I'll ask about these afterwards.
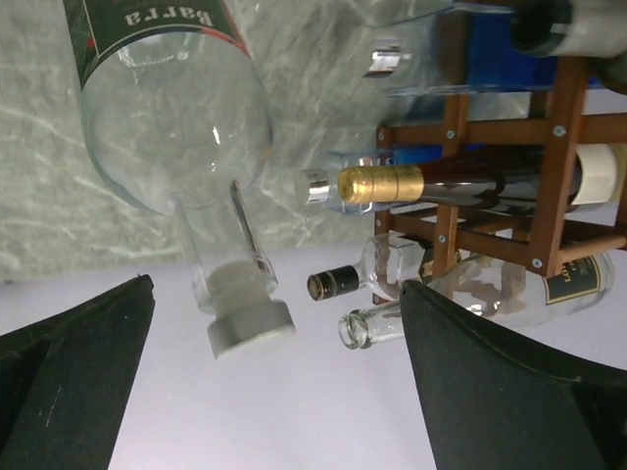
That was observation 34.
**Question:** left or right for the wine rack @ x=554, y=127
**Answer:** right

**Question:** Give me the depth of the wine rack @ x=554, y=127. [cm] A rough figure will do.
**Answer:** 31

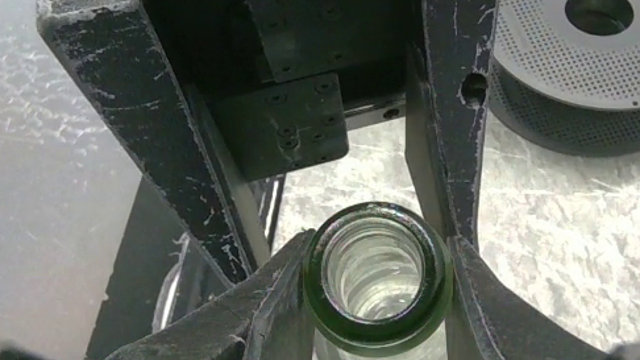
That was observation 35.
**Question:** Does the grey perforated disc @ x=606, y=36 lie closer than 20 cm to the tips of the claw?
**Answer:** No

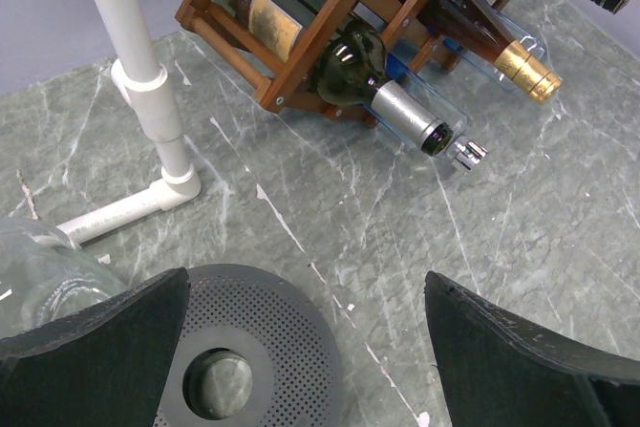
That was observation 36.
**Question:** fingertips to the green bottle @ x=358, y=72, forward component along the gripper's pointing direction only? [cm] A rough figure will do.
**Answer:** 24

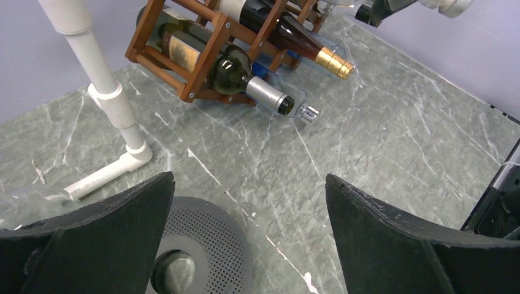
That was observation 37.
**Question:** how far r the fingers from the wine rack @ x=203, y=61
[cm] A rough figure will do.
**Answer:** 24

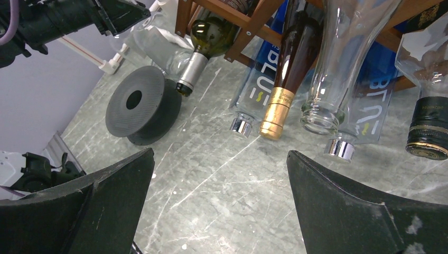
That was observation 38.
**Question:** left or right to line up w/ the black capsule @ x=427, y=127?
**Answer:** right

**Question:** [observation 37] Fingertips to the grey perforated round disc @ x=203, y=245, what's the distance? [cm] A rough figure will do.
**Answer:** 24

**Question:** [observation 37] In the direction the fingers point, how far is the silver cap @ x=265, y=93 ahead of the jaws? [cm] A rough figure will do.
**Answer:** 22

